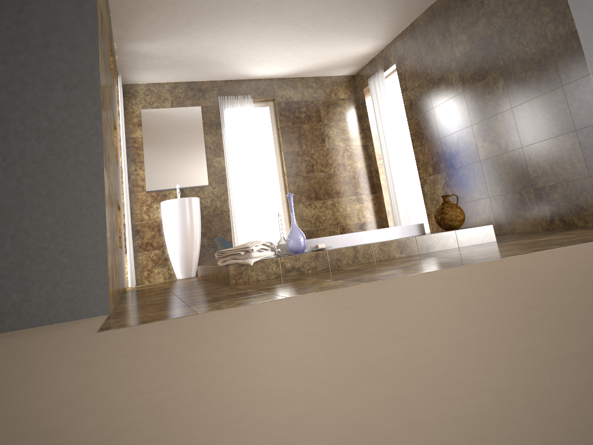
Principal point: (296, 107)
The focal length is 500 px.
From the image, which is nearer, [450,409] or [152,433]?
[450,409]

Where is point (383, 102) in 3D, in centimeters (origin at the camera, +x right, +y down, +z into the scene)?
(115, -6, 662)

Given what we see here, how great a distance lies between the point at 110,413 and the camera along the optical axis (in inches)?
27.2

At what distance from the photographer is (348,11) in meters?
5.37

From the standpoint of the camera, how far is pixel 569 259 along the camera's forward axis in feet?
5.82

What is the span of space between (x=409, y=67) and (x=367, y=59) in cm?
103

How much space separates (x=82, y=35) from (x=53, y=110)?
1.44 feet

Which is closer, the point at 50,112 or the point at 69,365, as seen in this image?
the point at 69,365

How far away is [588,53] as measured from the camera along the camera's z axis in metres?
3.70

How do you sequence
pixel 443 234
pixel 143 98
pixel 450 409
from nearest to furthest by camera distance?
pixel 450 409 → pixel 443 234 → pixel 143 98

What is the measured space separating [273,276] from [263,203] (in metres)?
3.33

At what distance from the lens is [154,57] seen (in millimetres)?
5804

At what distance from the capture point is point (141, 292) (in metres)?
4.01

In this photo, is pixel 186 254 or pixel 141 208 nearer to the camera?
pixel 186 254

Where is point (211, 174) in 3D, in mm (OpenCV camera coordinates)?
(-1106, 872, 6478)

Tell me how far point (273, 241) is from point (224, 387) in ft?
27.9

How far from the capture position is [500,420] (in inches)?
18.6

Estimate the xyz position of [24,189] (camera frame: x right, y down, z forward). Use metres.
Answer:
(-1.30, 0.39, 2.39)

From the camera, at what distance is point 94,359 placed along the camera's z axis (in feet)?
3.78

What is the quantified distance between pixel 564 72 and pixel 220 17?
3.15 m

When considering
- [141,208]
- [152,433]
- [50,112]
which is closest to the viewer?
[152,433]

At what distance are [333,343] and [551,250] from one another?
1701 mm

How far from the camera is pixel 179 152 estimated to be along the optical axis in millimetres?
6439
